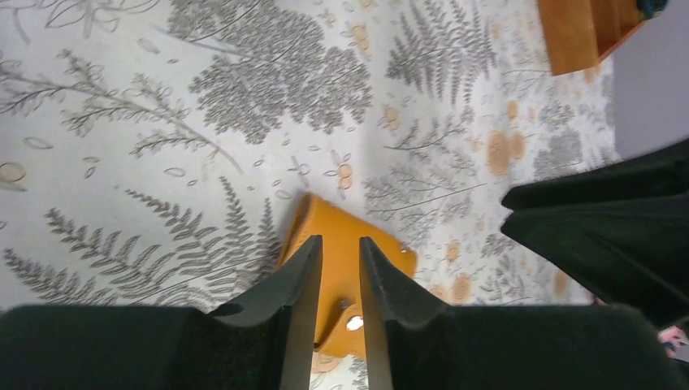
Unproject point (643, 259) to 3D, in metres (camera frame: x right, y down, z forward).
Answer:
(0.134, 0.028, 0.156)

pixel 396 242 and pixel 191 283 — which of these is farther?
pixel 396 242

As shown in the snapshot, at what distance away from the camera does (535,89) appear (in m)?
0.399

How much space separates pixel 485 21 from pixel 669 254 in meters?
0.269

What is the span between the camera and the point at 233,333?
0.042m

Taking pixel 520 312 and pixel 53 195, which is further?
pixel 53 195

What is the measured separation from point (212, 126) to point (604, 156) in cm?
60.1

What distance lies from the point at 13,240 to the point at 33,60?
2.82 inches

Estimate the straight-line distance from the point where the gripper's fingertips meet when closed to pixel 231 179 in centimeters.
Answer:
7.6

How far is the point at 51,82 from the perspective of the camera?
0.461 feet

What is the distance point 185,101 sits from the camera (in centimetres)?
17.2

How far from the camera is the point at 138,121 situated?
16.0 cm

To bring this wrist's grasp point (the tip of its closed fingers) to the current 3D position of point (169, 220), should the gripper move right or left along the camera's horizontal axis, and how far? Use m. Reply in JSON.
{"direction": "left", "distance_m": 0.083}

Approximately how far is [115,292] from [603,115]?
2.169 ft

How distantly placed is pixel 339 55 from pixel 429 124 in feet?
0.321

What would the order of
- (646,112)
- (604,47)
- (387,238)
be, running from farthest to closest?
(646,112) → (604,47) → (387,238)

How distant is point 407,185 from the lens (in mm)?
270

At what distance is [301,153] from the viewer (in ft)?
0.696

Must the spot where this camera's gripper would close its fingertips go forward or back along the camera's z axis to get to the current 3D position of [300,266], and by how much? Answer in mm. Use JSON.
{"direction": "back", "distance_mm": 43}

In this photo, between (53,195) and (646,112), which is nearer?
(53,195)

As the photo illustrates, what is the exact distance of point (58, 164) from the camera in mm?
142

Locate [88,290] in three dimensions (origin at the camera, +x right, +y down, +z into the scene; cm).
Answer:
(-11.1, 4.0, 14.9)

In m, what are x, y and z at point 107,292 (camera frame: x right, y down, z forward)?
(-0.106, 0.041, 0.153)

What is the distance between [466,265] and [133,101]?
0.935 feet

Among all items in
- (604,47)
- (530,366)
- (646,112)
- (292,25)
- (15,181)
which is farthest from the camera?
(646,112)

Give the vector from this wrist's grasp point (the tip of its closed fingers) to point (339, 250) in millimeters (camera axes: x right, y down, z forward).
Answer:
(-2, 12, 59)

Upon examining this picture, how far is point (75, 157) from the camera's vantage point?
0.478 feet
